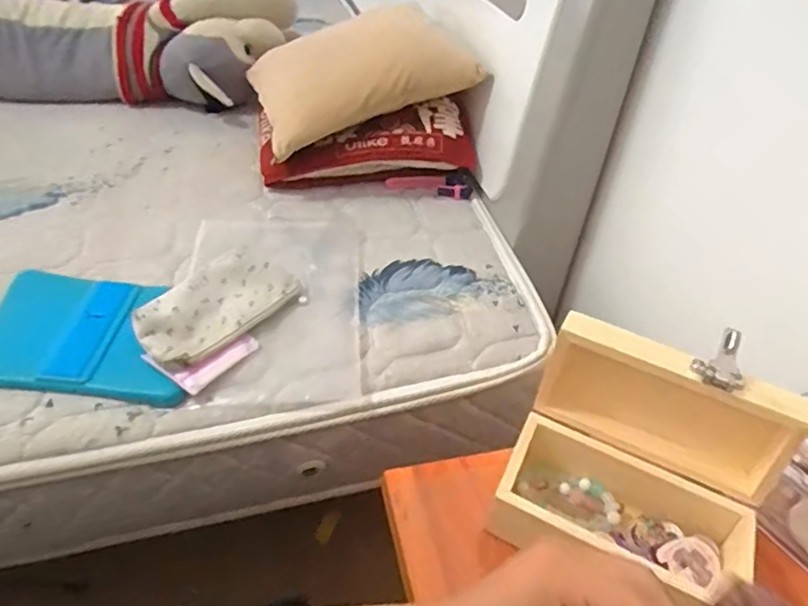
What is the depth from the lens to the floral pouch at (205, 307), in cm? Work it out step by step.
Edge pixels: (146, 354), (272, 263)
Actual size parallel to the image plane ~ 19.7 cm
Size in pixels = sqrt((272 - 146)**2 + (354 - 263)**2) = 155 px
Focal length ~ 580 px
Depth = focal length * actual size / size in pixels = 580 * 19.7 / 155 = 73.7 cm
